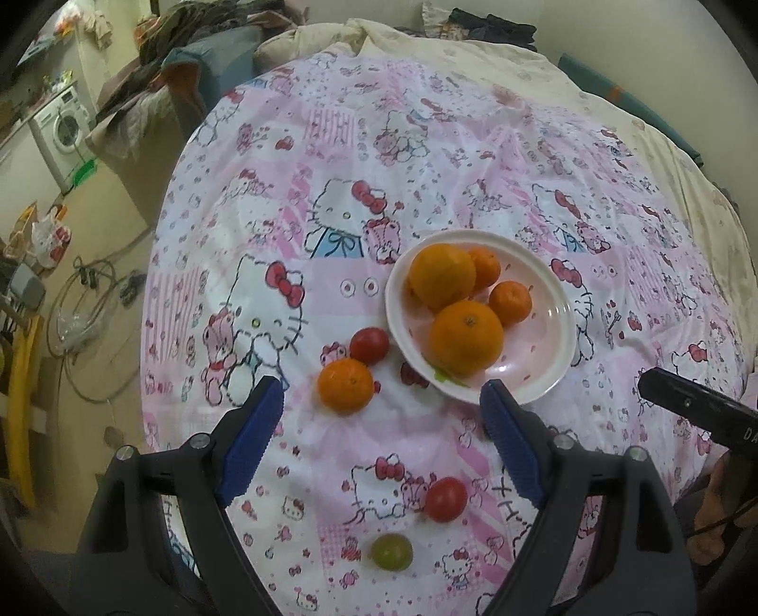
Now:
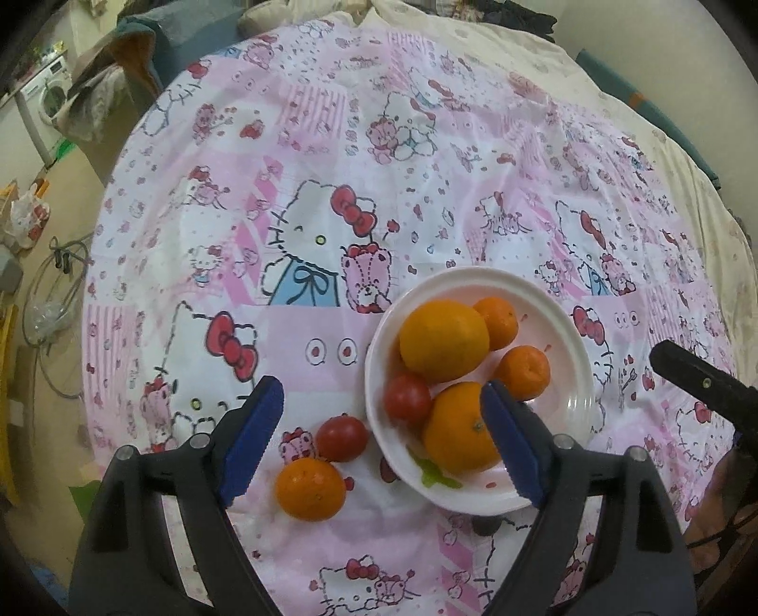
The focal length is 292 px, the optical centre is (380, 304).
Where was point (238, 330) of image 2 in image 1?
[289, 275]
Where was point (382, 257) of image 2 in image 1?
[392, 226]
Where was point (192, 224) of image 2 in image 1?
[248, 207]
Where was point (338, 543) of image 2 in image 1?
[368, 442]
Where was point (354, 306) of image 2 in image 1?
[374, 259]
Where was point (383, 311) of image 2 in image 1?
[395, 261]
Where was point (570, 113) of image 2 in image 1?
[549, 114]
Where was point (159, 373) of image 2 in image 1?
[224, 306]
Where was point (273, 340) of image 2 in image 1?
[315, 280]
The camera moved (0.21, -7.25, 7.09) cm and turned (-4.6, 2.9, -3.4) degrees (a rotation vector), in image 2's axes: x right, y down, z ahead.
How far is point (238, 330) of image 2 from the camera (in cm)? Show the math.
In image 1: (289, 275)
Lens distortion: too large to triangulate
Depth by eye ≈ 18.5 cm
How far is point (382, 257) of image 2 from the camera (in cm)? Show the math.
In image 1: (392, 226)
Lens distortion: small
With the camera's turn undone = (392, 226) rotated by (4.6, -2.9, 3.4) degrees = (383, 201)
Parallax in y = 201 − 257 = -56 px
Pixels from centre = 201 − 304 = -103 px
Depth = (focal length × move down − pixels from centre × move ahead) / parallax = (292 × (-7.25) − (-103) × 7.09) / (-56) = (-2117 − (-730.27)) / (-56) = -1386.73 / (-56) = 24.8 cm
